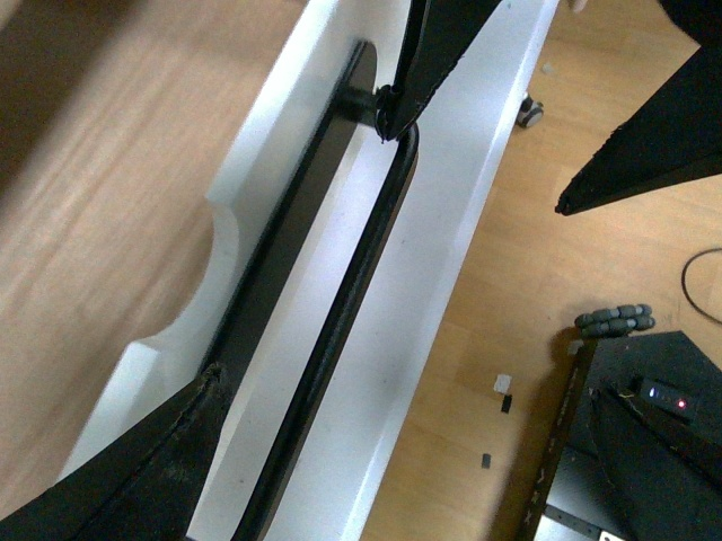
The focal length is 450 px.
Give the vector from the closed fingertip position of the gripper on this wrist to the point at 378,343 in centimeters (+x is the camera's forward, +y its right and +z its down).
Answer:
(21.0, 0.3, 2.4)

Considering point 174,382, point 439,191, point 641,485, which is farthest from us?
point 439,191

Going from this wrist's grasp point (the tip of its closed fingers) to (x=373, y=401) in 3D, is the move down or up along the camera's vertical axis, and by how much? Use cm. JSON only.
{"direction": "down", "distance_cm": 6.2}

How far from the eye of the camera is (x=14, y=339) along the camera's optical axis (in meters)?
0.21

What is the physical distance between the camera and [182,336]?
0.12 m

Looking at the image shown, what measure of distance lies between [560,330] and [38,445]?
1.05 m

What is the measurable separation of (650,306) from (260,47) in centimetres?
109.7

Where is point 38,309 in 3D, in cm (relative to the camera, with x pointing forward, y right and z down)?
(20.9, -15.1, 1.5)

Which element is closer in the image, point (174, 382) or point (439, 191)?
point (174, 382)

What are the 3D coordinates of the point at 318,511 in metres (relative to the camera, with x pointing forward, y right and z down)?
(0.286, -0.027, 0.150)

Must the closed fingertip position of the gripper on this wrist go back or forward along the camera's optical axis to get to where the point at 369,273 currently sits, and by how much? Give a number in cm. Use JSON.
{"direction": "forward", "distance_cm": 3.5}

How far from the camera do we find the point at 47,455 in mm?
194

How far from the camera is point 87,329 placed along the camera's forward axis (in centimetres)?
20.4

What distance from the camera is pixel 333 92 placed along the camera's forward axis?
0.14 meters

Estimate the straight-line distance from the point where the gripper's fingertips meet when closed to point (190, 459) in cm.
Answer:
4.6

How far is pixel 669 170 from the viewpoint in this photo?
12.3 centimetres

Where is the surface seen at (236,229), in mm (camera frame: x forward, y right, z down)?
(119, -33, -13)

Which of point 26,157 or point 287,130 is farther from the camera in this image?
point 26,157

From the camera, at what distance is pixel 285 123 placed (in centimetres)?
12.2

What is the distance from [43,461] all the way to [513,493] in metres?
0.97

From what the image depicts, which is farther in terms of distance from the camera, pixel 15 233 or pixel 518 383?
pixel 518 383

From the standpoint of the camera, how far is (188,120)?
22.3cm

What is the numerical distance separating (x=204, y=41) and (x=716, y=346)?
118.5cm

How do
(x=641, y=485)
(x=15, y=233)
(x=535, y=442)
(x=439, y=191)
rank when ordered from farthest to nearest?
(x=535, y=442)
(x=439, y=191)
(x=15, y=233)
(x=641, y=485)

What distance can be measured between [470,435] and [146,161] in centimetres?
96.5

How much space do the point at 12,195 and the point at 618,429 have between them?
275 mm

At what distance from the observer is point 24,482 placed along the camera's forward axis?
19.3 cm
